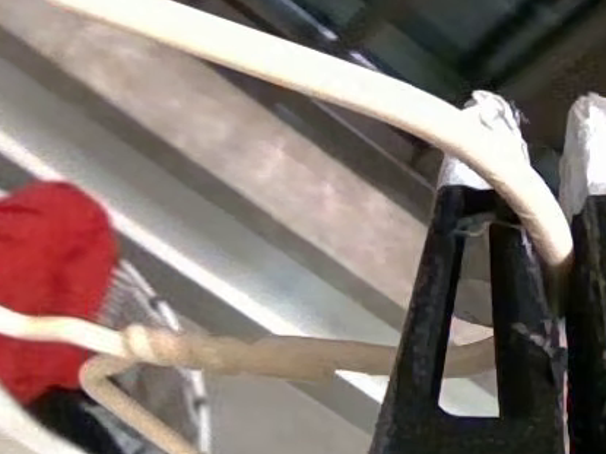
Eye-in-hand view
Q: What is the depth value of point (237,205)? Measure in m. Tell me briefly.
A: Roughly 0.861 metres.
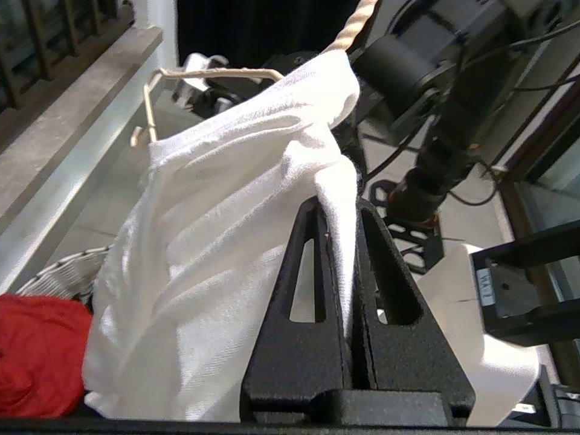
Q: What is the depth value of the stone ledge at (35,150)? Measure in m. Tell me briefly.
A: Roughly 0.906 metres.
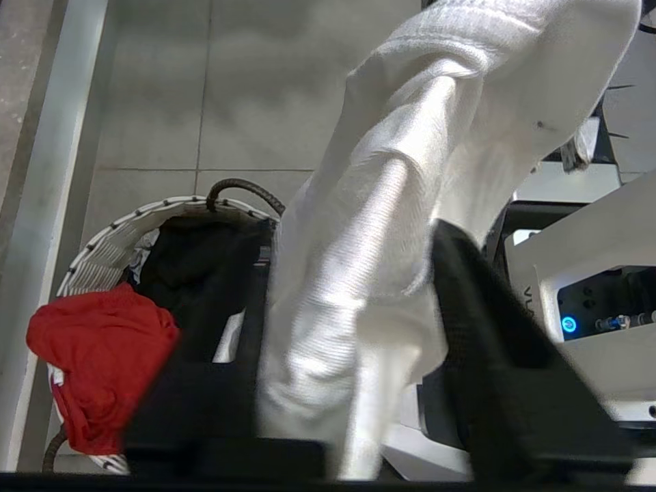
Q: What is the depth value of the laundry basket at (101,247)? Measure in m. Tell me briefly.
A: Roughly 0.606 metres.
